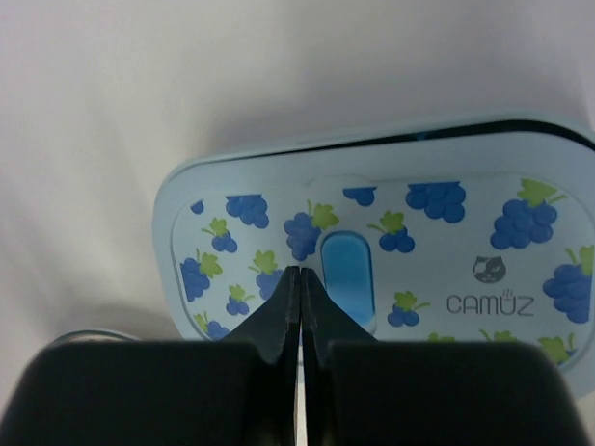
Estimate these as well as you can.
Question: From this vantage point, how far off is the point at (161, 126)? Use a full sentence.
Answer: The camera sees the point at (161, 126) at a depth of 21.1 centimeters.

Question: Order the point at (421, 17) and the point at (147, 140) by distance to the camera: which is closest? Use a full sentence.
Answer: Between the point at (421, 17) and the point at (147, 140), the lens is nearest to the point at (421, 17).

Question: At what distance from the camera does the point at (466, 250) appear? Use a full sentence.
Answer: Relative to the camera, the point at (466, 250) sits at a depth of 12.9 centimeters.

Question: Report the depth value at the point at (580, 182). Use a full sentence.
Answer: The depth of the point at (580, 182) is 11.1 centimeters.

